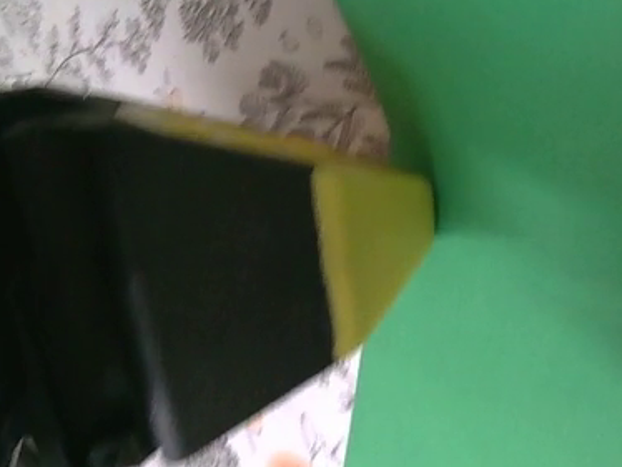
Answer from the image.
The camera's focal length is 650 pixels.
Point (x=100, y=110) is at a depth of one hundred fifteen millimetres.
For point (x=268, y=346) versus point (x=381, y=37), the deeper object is point (x=381, y=37).
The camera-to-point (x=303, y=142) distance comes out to one hundred fifty-nine millimetres.
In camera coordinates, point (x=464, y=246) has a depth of one hundred thirty-four millimetres.
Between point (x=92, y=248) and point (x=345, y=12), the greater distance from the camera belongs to point (x=345, y=12).
